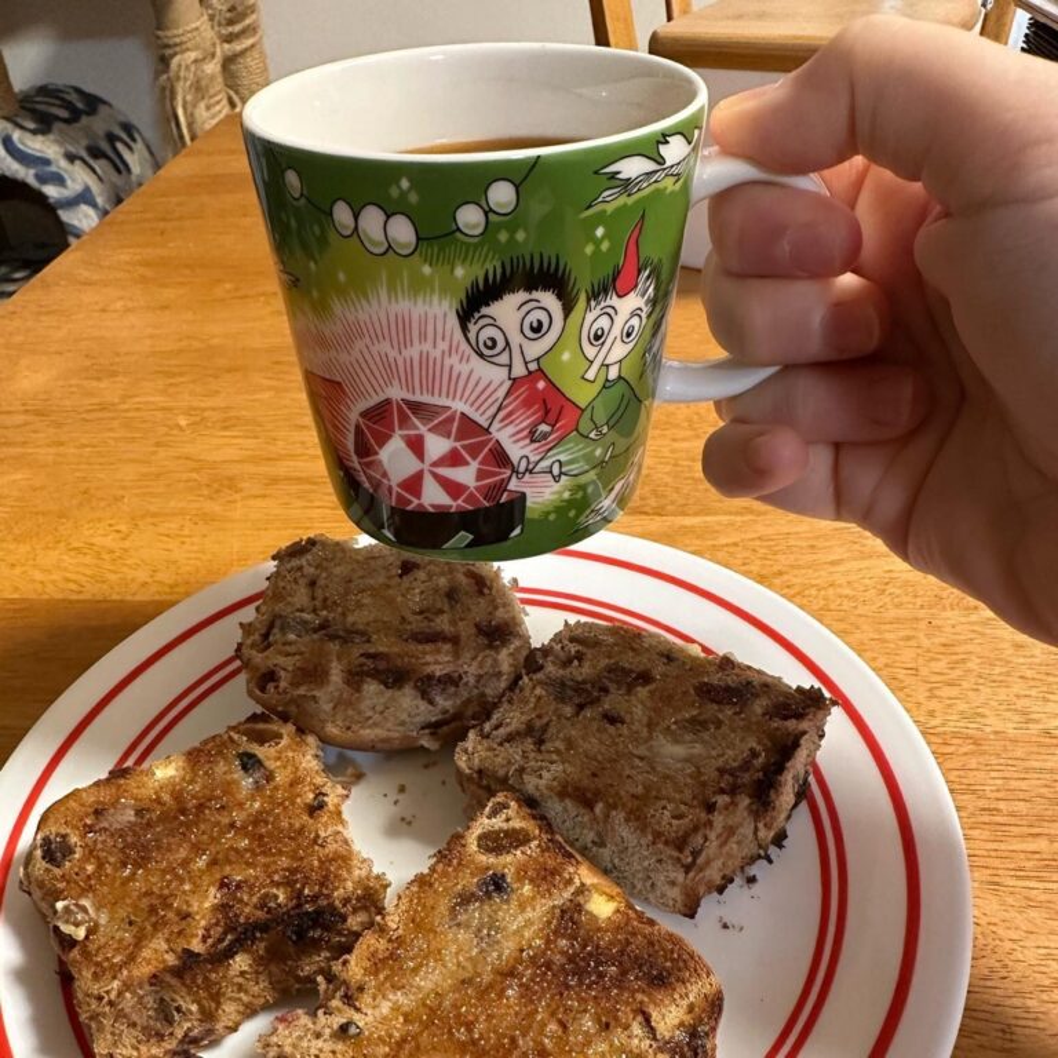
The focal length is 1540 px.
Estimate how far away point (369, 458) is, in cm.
28.8
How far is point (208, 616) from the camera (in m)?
0.372
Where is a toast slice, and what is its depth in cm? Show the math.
Position in the image: (511, 965)
Opposite edges: (280, 1018), (697, 956)
Apparent span = √((697 - 280)² + (1018 - 956)²) = 422 px
True span ≈ 7.9 cm
Depth = focal length × true span / apparent span = 1540 × 7.9 / 422 = 28.8 cm
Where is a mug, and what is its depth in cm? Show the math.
Position in the image: (486, 280)
Opposite edges: (486, 44), (491, 557)
Apparent span = √((491 - 486)² + (557 - 44)²) = 513 px
True span ≈ 9.2 cm
Depth = focal length × true span / apparent span = 1540 × 9.2 / 513 = 27.6 cm
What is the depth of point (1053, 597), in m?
0.336
